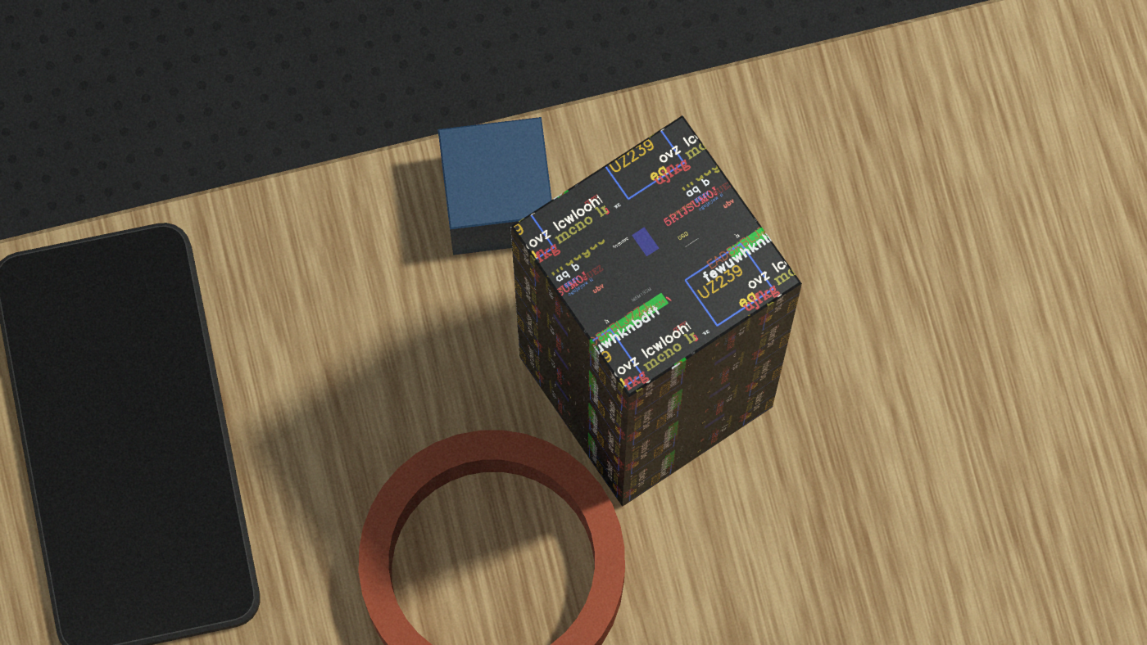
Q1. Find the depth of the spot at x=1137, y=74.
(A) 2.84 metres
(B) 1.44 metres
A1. B

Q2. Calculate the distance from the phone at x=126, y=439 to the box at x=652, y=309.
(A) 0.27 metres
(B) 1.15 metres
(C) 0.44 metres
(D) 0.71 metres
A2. A

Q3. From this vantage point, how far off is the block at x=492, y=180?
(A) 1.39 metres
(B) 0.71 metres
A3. A

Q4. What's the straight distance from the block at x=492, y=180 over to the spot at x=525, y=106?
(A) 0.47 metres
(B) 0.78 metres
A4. B

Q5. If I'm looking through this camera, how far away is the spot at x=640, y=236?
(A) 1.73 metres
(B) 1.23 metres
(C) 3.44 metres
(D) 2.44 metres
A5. B

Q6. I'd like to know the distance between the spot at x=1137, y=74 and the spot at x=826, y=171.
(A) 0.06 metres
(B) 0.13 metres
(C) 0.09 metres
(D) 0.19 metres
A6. B

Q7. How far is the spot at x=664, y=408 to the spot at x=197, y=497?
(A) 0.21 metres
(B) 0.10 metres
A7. A

